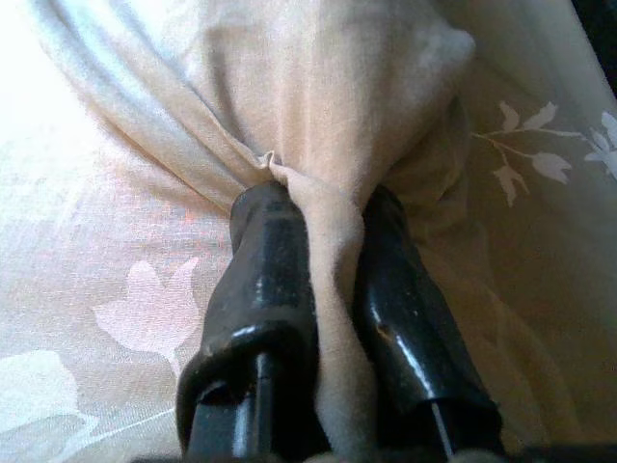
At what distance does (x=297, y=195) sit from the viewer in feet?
0.211

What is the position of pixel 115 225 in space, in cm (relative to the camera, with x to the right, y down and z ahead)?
(-5.1, -0.1, 10.3)

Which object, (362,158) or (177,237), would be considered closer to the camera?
(362,158)

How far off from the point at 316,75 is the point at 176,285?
59mm

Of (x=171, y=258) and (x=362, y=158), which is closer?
(x=362, y=158)

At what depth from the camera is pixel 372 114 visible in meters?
0.071

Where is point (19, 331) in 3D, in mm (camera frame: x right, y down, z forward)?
(-67, 25, 91)

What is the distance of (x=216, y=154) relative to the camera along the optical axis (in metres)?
0.093

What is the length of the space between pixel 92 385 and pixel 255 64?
0.083 metres

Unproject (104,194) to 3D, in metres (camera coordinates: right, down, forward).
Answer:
(-0.055, -0.009, 0.106)

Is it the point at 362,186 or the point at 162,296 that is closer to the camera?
the point at 362,186

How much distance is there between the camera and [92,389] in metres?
0.088

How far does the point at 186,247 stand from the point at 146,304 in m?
0.017

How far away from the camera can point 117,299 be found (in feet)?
0.316

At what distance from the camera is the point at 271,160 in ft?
0.261

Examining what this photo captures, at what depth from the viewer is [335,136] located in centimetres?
7.0

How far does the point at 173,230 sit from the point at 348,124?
0.184 feet

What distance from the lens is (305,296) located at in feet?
0.182

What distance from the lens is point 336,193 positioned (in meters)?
0.062

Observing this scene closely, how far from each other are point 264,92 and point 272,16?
0.017m
